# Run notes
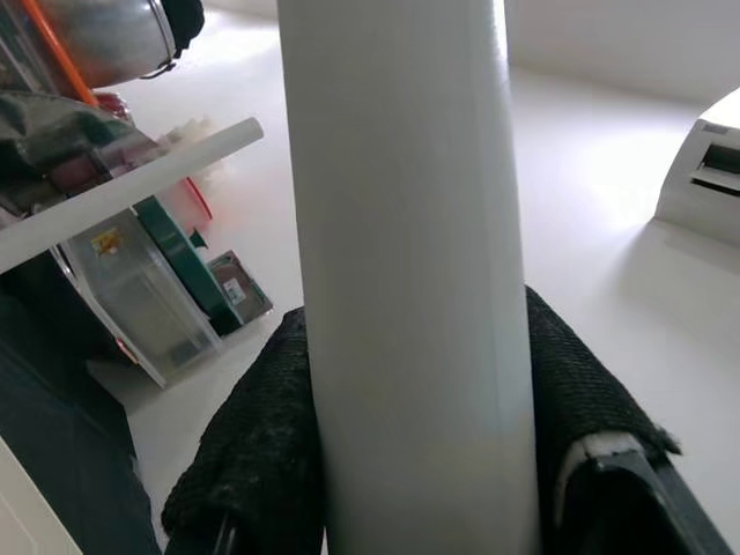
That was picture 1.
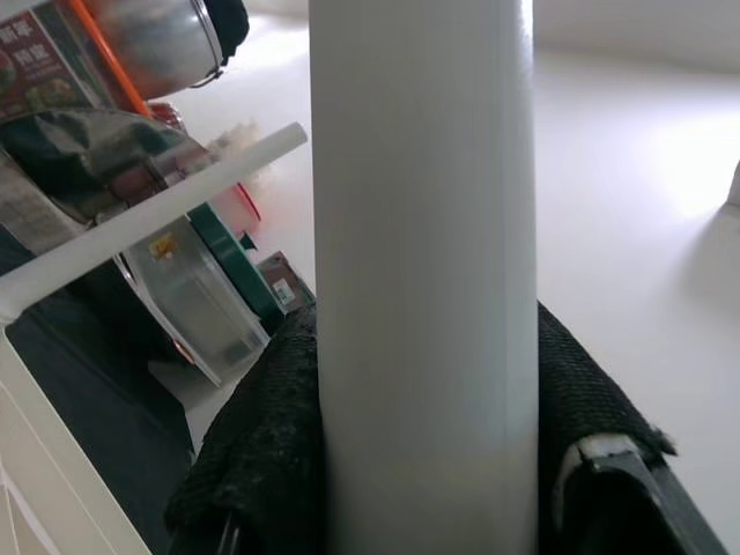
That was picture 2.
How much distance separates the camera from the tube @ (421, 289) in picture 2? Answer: 57 mm
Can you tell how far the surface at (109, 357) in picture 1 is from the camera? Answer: 877 mm
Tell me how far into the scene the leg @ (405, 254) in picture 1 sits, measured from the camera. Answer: 59 mm
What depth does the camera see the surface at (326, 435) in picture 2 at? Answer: 62 mm
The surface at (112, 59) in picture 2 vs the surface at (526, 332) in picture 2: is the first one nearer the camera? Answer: no
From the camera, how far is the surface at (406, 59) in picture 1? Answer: 58 mm
